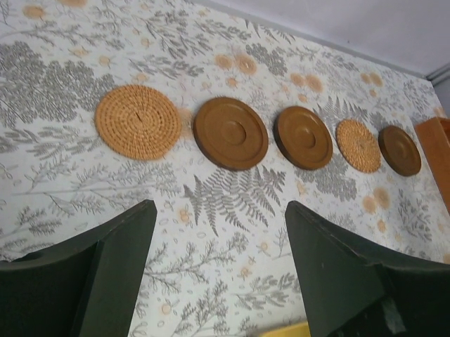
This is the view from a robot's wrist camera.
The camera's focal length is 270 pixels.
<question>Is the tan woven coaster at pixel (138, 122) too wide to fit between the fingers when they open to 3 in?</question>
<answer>Yes</answer>
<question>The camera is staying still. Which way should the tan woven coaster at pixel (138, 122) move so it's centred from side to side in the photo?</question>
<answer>Right</answer>
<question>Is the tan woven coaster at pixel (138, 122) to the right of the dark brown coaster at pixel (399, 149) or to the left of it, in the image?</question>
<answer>Left</answer>
